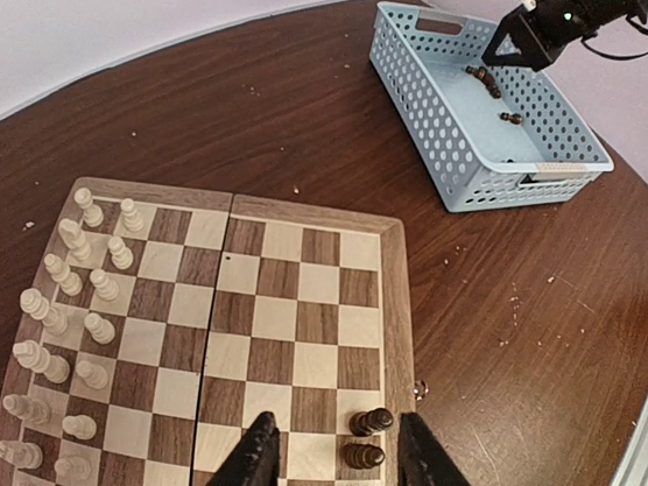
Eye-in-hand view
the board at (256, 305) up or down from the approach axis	down
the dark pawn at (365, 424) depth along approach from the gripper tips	80 mm
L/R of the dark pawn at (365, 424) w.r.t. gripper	right
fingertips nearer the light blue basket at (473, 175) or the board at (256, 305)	the board
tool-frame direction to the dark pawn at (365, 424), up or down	down
